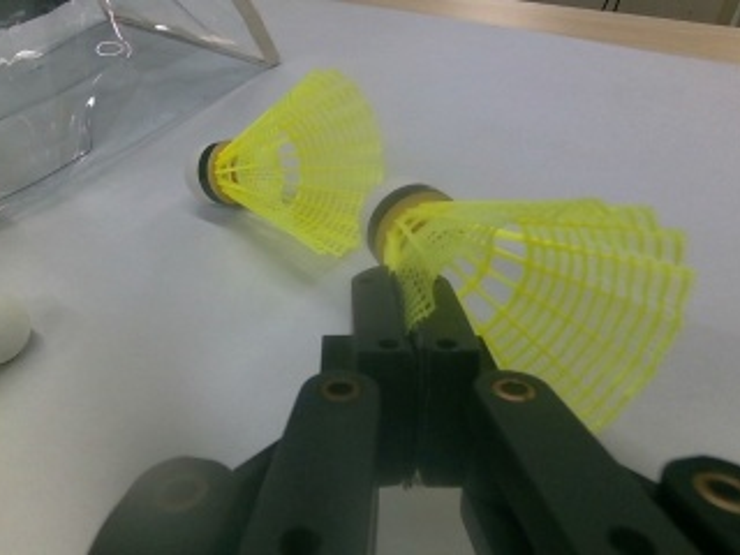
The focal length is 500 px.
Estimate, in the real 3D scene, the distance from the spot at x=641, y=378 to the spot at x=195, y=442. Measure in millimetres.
125 mm
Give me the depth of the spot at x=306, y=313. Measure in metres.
0.176 m
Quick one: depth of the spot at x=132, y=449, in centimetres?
14.7 cm
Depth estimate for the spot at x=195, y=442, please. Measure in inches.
5.8 in
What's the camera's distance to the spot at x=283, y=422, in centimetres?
14.9 cm
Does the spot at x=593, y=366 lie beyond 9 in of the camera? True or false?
false
